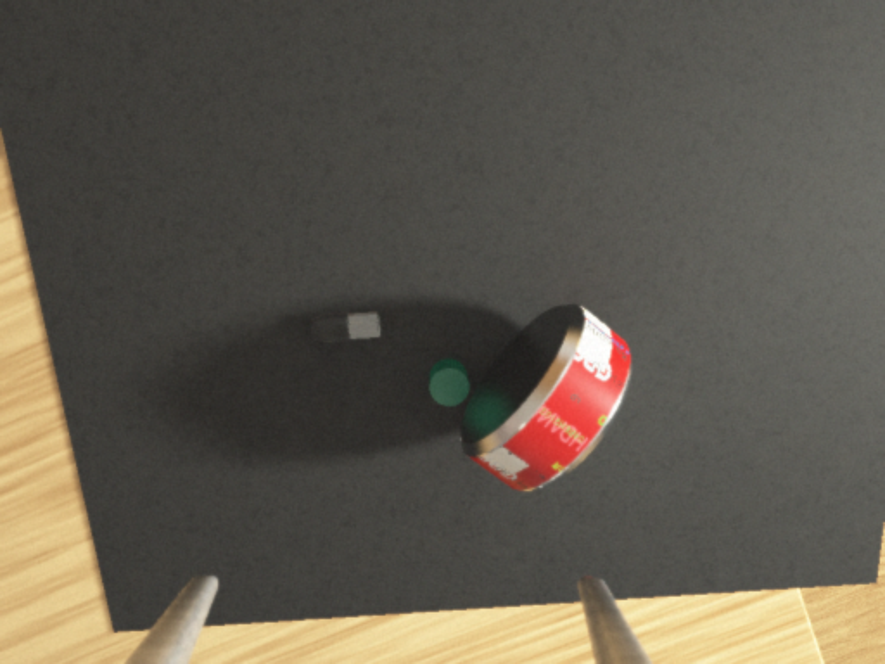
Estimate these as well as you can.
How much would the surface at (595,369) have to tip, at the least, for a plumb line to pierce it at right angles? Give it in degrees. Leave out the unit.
40
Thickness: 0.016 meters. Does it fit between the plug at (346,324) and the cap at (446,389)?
yes
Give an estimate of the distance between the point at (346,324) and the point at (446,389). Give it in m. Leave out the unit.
0.060
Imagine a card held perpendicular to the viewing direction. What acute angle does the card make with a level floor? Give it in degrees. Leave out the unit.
14
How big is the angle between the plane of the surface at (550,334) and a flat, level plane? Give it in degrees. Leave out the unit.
90
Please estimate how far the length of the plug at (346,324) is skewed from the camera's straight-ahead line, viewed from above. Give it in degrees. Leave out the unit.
90
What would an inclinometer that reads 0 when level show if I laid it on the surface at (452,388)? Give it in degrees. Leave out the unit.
0
